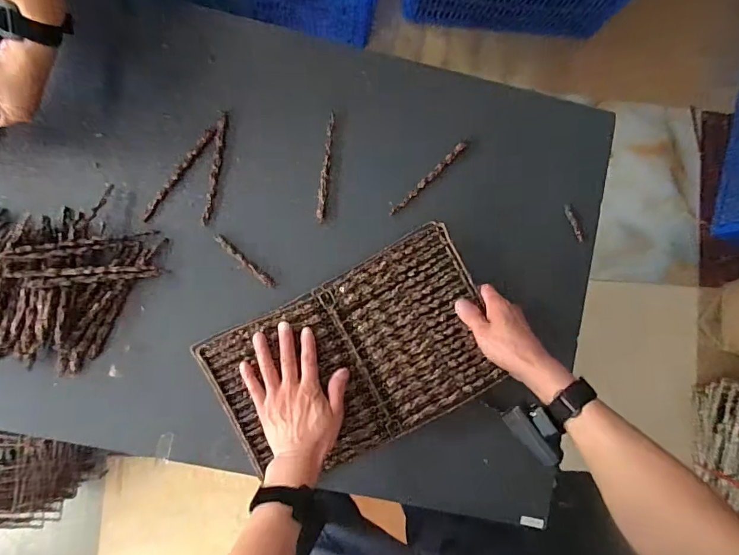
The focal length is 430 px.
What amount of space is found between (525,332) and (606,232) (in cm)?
130.3

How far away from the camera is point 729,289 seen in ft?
4.764

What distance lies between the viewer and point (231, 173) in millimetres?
580

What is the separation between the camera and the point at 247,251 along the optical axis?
576mm

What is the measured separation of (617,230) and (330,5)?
121.0 centimetres

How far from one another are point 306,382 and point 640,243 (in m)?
1.428

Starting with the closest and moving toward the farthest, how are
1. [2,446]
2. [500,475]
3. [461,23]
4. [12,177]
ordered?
1. [12,177]
2. [500,475]
3. [2,446]
4. [461,23]

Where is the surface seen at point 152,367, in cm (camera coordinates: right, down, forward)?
(-28.5, 11.8, 56.9)

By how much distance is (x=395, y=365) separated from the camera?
0.562 m

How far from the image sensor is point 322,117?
62.9cm

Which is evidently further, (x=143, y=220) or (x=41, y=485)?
(x=41, y=485)

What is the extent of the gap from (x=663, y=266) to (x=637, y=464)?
131.1 centimetres

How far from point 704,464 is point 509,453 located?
1049 mm

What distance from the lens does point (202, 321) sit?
571 millimetres

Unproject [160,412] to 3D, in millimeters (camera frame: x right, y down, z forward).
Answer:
(-273, 176, 566)

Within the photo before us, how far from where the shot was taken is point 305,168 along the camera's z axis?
622 millimetres

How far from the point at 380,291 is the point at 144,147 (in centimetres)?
37.2

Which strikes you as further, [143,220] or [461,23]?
[461,23]

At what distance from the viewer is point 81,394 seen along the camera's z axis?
0.549 metres

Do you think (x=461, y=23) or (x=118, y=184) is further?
(x=461, y=23)

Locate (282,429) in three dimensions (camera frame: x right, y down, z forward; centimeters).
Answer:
(-10.4, 18.1, 51.6)

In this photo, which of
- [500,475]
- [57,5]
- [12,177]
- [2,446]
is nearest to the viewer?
[57,5]

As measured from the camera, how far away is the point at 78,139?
0.562 metres
